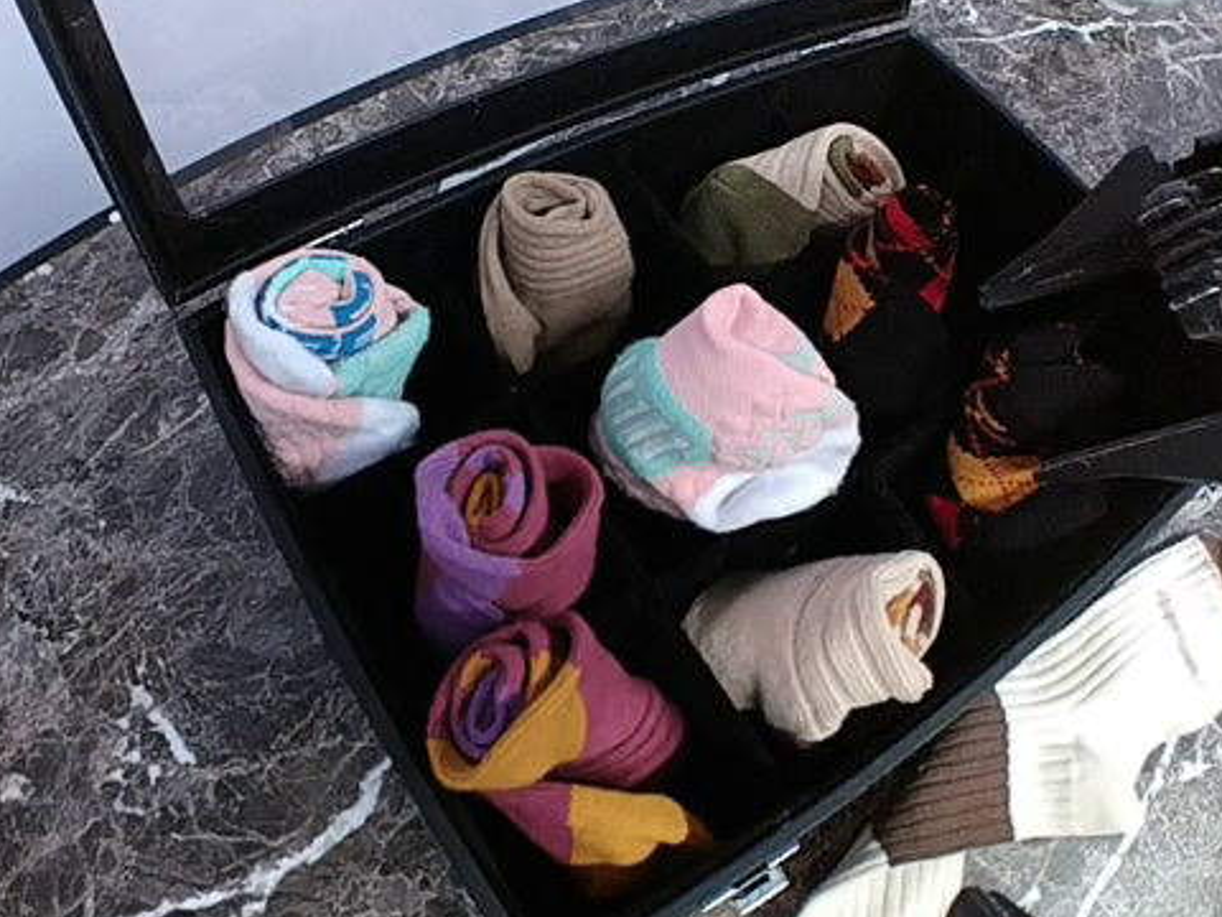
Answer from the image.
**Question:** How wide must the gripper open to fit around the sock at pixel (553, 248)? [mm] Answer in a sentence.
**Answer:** That'd be about 55 mm.

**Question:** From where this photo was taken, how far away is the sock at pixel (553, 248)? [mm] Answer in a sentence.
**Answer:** It's about 280 mm away.

